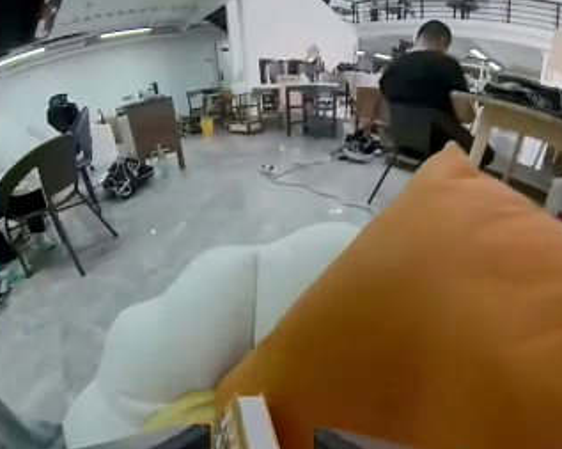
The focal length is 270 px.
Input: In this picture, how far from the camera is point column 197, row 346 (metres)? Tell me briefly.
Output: Around 0.44 m.
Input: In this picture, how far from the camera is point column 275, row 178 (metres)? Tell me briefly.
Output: Around 2.37 m.
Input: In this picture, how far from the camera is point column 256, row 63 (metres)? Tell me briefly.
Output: Around 4.88 m.
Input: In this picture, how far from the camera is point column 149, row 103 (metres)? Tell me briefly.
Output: Around 2.42 m.
